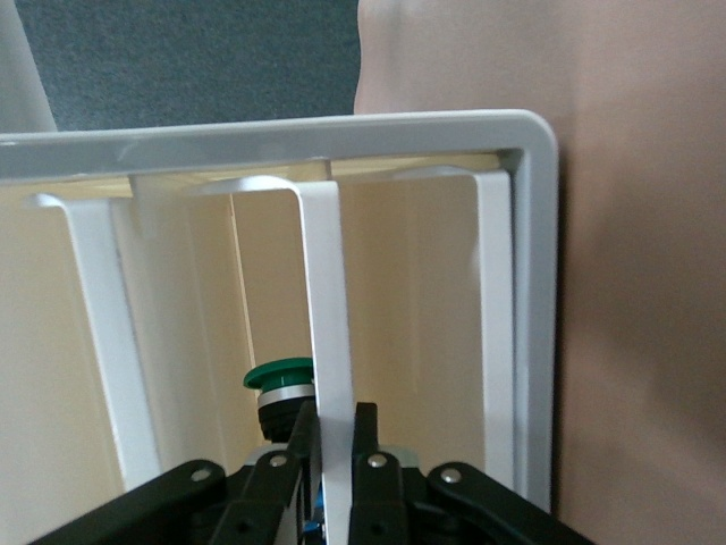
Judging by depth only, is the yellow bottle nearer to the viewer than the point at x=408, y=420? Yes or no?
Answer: I can't tell, because I don't see any yellow bottle.
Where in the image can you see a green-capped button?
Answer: x=278, y=380
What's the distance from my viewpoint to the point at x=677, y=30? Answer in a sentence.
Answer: I'd say 4.4 inches.
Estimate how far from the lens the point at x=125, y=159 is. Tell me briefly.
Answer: Estimated at 5.0 inches.
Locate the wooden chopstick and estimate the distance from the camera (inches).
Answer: I don't see any wooden chopstick in this image.
